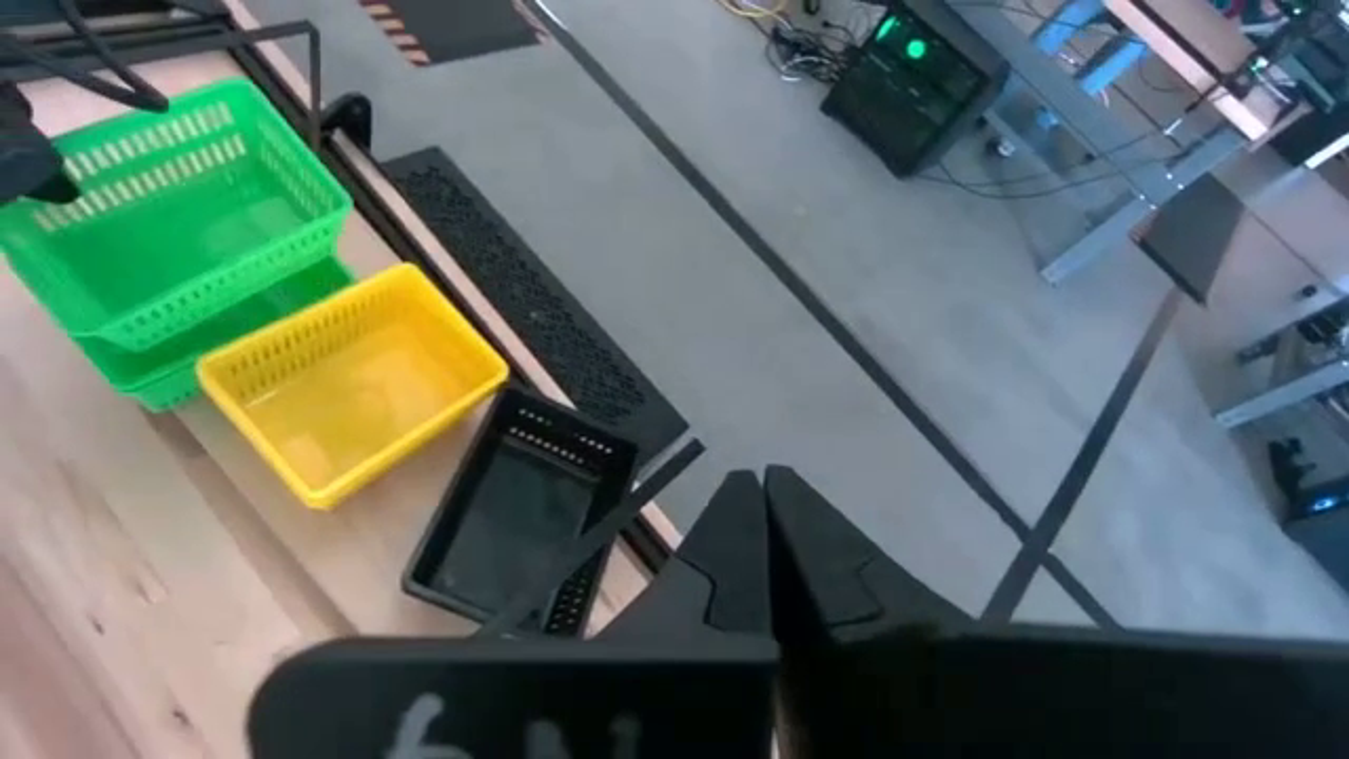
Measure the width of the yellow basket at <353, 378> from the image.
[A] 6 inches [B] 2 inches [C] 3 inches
[A] 6 inches

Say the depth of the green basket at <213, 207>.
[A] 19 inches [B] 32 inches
[A] 19 inches

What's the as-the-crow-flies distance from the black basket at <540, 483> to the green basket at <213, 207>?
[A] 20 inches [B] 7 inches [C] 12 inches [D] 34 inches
[C] 12 inches

